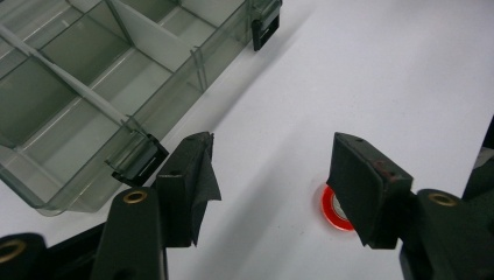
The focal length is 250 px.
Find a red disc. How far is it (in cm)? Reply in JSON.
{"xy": [338, 221], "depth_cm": 13.7}
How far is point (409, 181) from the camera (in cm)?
6.4
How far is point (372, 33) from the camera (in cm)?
19.3
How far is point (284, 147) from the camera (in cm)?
15.8
